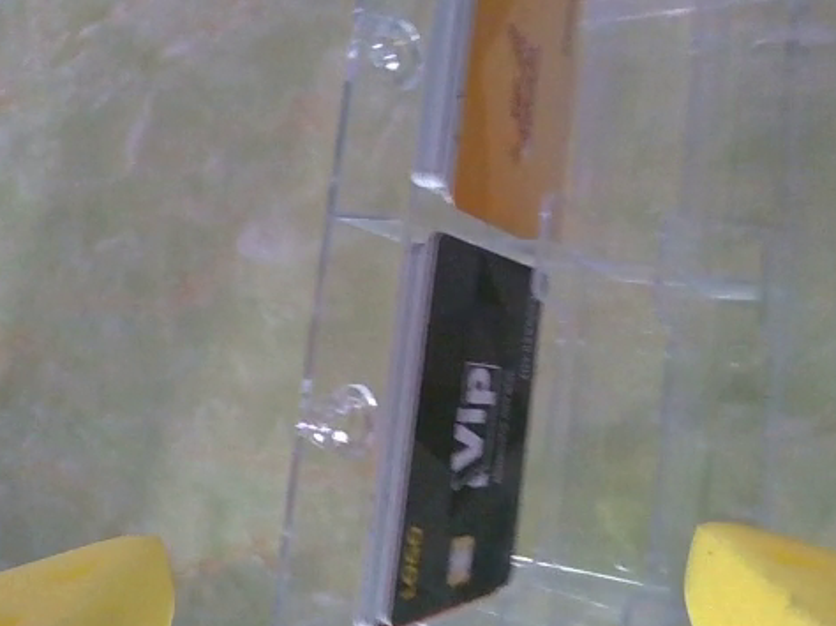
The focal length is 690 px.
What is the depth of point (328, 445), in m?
0.271
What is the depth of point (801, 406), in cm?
20.2
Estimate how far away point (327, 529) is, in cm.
26.6
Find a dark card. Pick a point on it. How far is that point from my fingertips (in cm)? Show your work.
Where the fingertips would meet: at (428, 562), depth: about 9.3 cm
Dark card: at (478, 355), depth: about 16.7 cm
Ahead = object depth - fingertip depth = 16.7 - 9.3 = 7.4 cm
Right of the fingertips: about 1.3 cm
Down from the fingertips: about -2.2 cm
Straight-line distance = sqrt(ahead^2 + right^2 + down^2) = sqrt(7.4^2 + 1.3^2 + (-2.2)^2) = 7.8 cm
